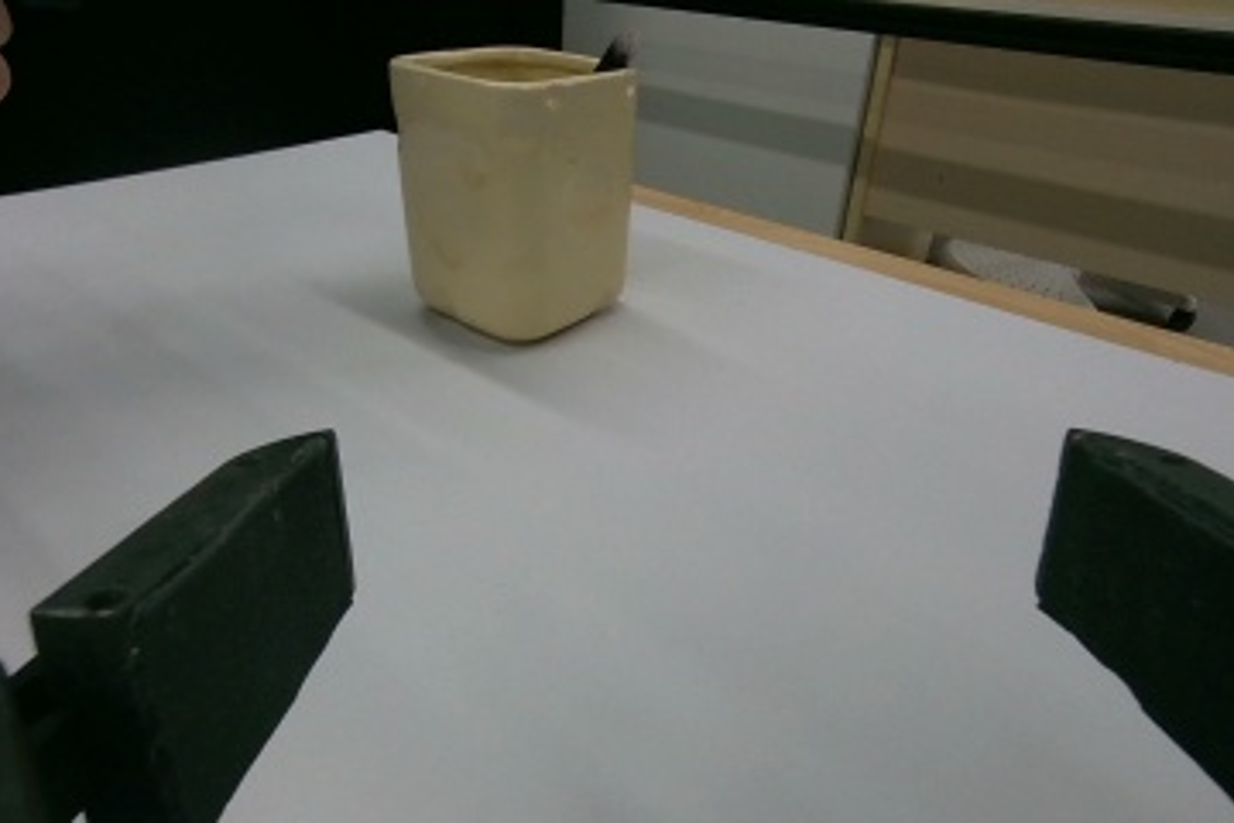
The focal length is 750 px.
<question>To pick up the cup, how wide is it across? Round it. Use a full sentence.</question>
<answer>The physical width of the cup comes out to 0.10 metres.</answer>
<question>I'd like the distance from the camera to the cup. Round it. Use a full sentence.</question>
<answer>Relative to the camera, the cup sits at a depth of 0.27 metres.</answer>
